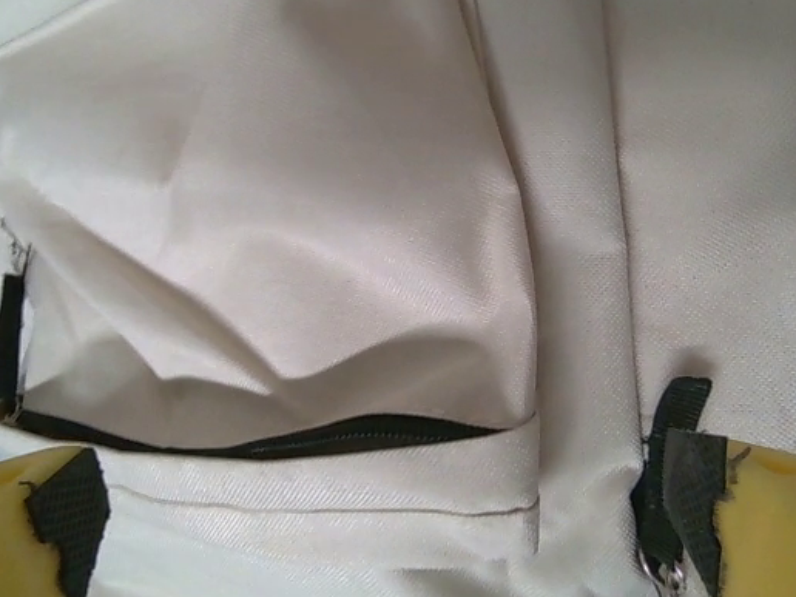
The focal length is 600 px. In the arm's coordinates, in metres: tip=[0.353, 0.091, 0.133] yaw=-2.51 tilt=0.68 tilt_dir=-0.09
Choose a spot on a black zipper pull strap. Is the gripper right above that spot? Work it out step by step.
Black zipper pull strap: pixel (687, 395)
Spot straight below the gripper: (521, 382)
Offset right in the image ~ 0.035 m
Offset up in the image ~ -0.003 m
Image right, in the arm's axes = (cos(yaw), sin(yaw)) = (cos(-2.51), sin(-2.51)) = (-0.807, -0.590)
Image up, in the arm's axes = (-sin(yaw), cos(yaw)) = (0.590, -0.807)
Move = offset right * image right + offset up * image up = 0.035 * (-0.807, -0.590) + (-0.003) * (0.590, -0.807) = (-0.030, -0.018) m
Target = tip + move = (0.353, 0.091) + (-0.030, -0.018) = (0.323, 0.073) m
Length of the move = sqrt((-0.030)**2 + (-0.018)**2) = 0.035 m
Lined up (within 0.02 m)? 0.035 >= 0.02, so no
